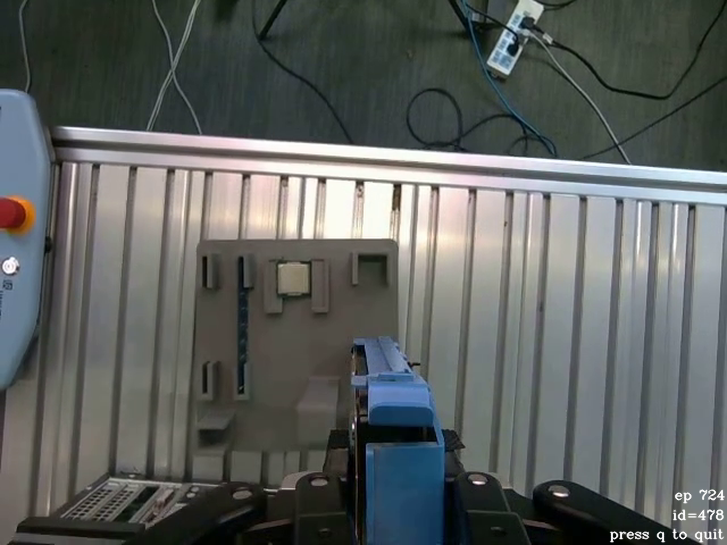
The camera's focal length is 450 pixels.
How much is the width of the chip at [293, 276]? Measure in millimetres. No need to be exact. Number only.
34
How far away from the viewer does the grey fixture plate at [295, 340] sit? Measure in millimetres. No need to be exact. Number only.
463
